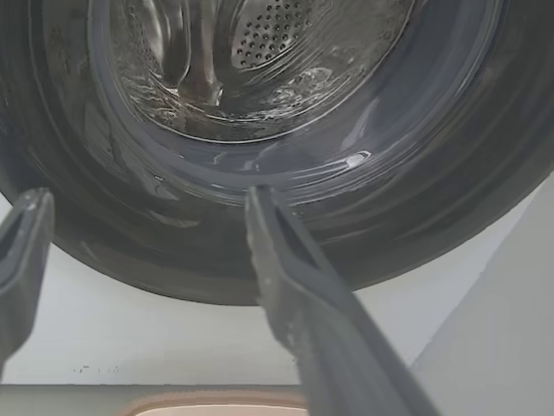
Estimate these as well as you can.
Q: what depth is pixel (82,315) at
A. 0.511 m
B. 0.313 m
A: A. 0.511 m
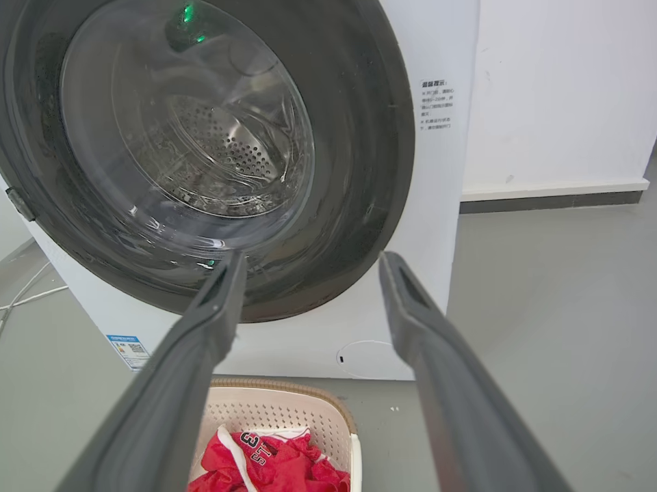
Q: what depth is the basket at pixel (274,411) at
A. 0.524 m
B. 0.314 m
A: A. 0.524 m
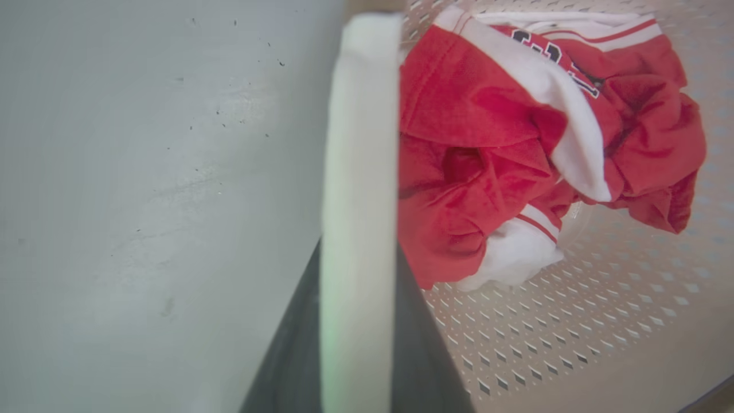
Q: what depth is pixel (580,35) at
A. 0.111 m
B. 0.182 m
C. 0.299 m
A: B. 0.182 m
